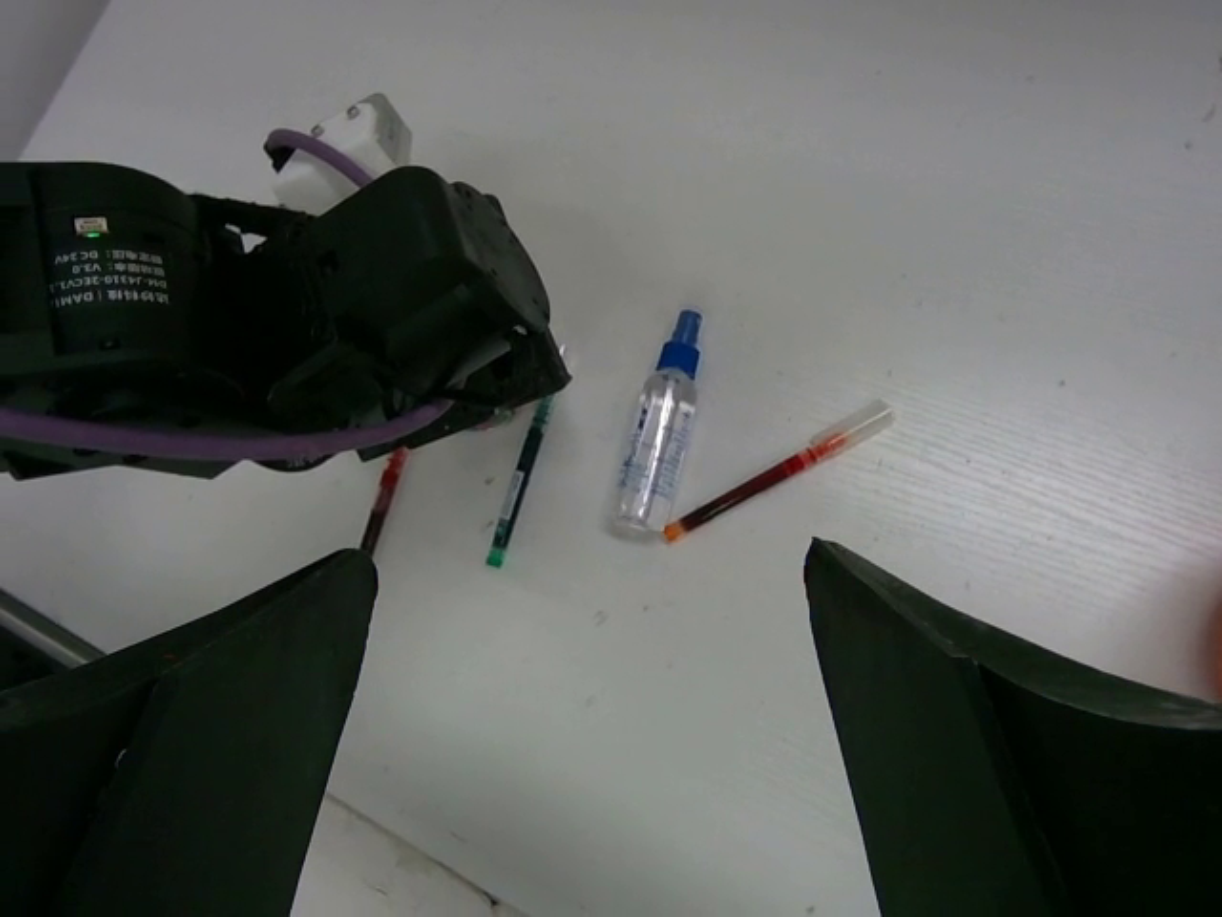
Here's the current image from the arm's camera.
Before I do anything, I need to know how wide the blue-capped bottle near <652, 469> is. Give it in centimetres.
3.1

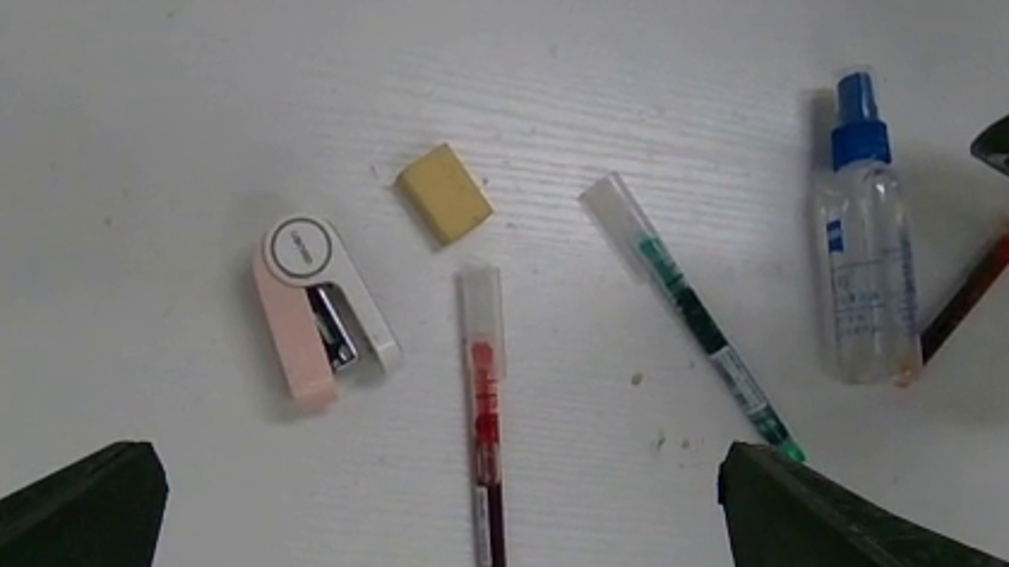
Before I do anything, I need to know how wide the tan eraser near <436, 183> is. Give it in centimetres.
2.3

